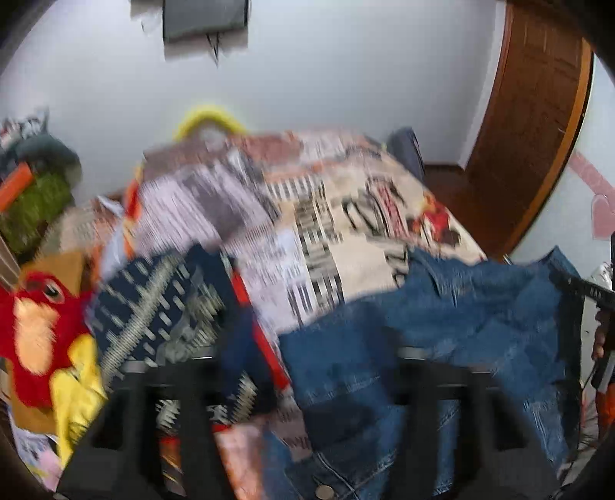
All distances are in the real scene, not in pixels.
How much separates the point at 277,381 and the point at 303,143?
53.7cm

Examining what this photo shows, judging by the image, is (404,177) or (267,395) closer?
(267,395)

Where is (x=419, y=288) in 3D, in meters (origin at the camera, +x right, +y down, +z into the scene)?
(0.152, 0.055, 0.295)

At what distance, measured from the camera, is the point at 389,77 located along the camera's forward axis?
106.7 centimetres

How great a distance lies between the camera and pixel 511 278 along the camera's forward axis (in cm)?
31.3

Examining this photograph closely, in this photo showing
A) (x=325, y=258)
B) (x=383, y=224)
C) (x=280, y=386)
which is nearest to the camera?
(x=280, y=386)

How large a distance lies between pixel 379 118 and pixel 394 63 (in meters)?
0.389

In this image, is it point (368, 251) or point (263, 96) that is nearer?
point (368, 251)

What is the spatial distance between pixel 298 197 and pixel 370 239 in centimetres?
17.7

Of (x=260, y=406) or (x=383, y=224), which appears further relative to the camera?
(x=383, y=224)

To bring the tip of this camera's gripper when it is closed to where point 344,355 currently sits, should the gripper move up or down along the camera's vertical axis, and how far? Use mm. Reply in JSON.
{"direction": "down", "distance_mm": 79}

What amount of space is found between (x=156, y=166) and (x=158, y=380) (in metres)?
0.451

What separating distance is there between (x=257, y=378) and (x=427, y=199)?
54.2 centimetres

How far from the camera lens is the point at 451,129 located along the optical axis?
1.479 meters

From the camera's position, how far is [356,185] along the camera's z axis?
472 millimetres

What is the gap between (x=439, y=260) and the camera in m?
0.320

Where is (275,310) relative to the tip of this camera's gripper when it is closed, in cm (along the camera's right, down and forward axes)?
(-4.7, 5.3, 19.0)

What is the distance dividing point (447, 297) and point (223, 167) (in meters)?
0.469

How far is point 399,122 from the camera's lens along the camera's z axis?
1.330 m

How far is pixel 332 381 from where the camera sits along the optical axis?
0.209m

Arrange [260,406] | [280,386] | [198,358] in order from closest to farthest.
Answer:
[198,358] → [260,406] → [280,386]

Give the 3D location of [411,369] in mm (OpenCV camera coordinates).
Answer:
(34, 41, 67)

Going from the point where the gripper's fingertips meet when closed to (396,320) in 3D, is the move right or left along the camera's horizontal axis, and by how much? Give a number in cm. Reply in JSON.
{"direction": "right", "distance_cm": 10.8}

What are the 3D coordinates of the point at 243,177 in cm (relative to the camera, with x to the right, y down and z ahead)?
(-13.4, -14.7, 45.9)

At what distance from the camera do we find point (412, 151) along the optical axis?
1287 millimetres

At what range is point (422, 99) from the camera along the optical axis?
1232mm

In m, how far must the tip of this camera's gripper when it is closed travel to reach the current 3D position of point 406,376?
0.073
